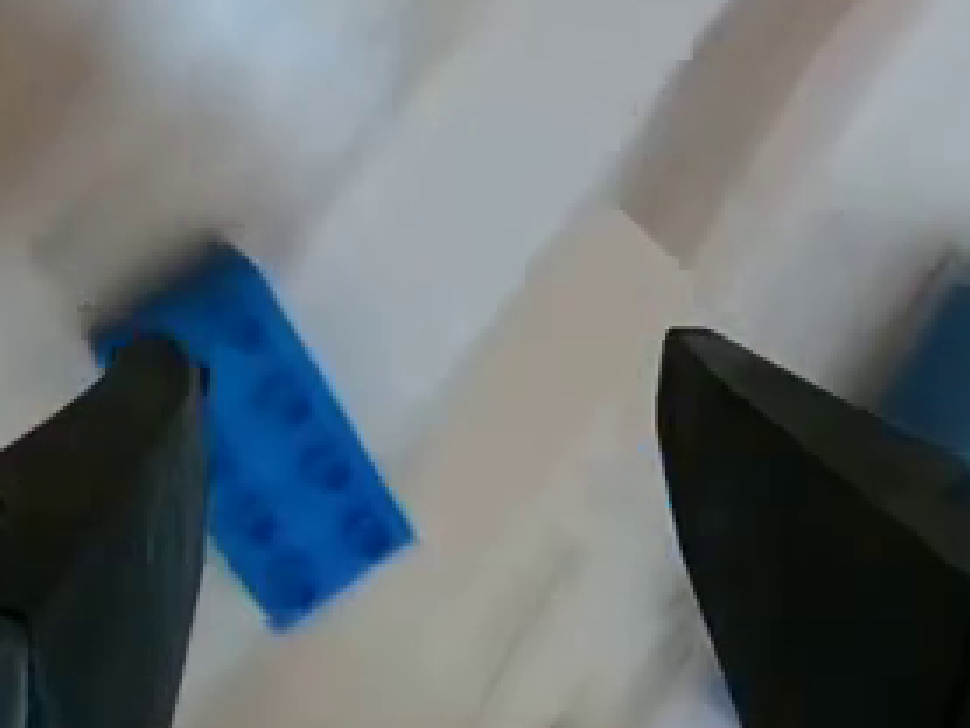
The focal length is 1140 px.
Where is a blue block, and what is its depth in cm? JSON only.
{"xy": [306, 516], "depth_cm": 20.5}
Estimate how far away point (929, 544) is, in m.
0.07
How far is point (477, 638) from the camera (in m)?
0.25
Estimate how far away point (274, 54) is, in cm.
20.9
